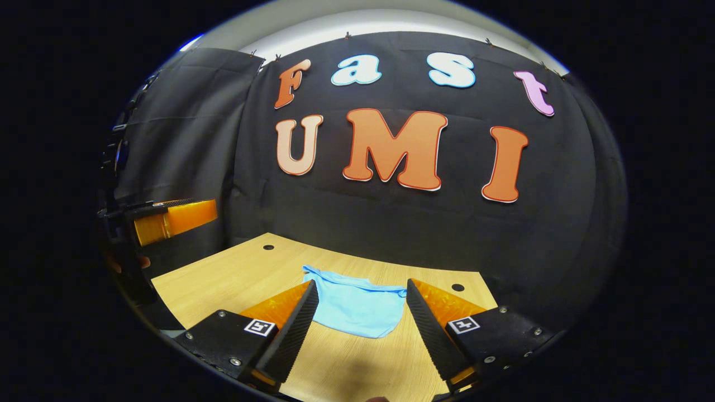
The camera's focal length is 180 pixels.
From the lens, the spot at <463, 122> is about 46.9 centimetres away.
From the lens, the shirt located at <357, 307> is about 39.9 centimetres away.
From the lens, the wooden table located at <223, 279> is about 40.8 centimetres away.
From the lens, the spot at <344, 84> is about 59.5 centimetres away.
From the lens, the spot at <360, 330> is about 31.1 centimetres away.
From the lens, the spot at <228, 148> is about 67.8 centimetres away.
